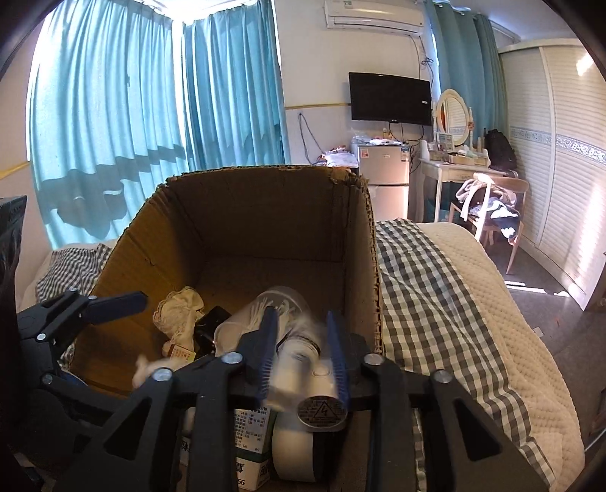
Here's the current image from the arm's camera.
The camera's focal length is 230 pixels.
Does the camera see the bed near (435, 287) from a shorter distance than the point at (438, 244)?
Yes
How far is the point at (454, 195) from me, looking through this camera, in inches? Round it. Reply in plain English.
Along the camera's viewing axis, the point at (454, 195) is 59 inches out.
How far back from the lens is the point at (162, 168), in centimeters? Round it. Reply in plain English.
The range from the camera to the point at (162, 168) is 155 centimeters.
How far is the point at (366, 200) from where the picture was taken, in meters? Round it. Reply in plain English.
The point at (366, 200) sits 0.18 meters from the camera.
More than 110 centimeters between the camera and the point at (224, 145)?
Yes
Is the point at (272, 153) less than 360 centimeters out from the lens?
Yes
